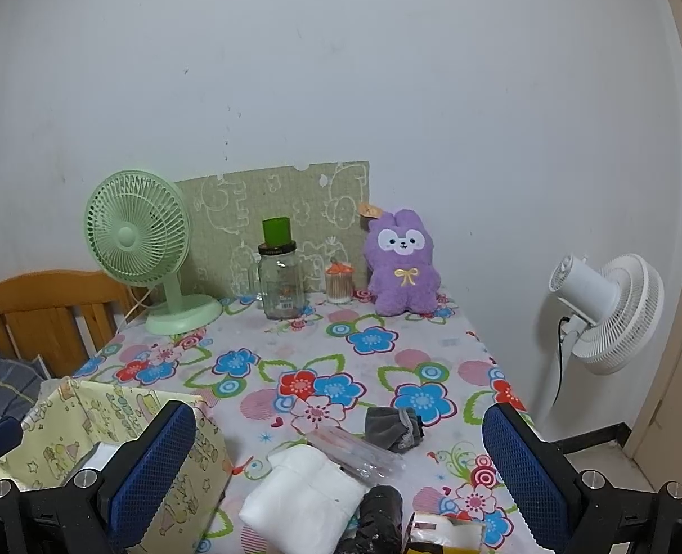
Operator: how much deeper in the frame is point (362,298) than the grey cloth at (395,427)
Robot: 41.0 cm farther.
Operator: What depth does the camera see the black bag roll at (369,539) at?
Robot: 19.0 cm.
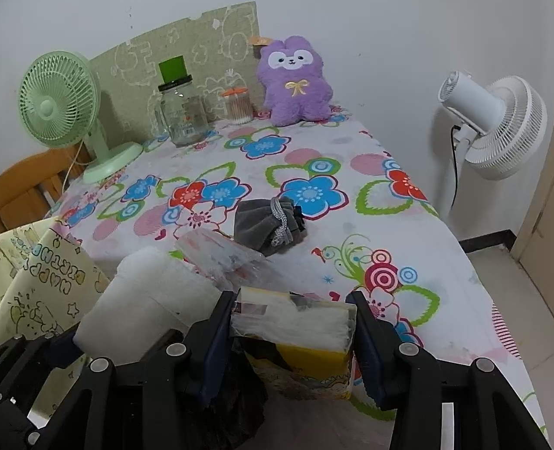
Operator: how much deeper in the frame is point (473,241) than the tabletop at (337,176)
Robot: 65.3 cm farther.
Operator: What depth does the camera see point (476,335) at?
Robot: 13.6 cm.
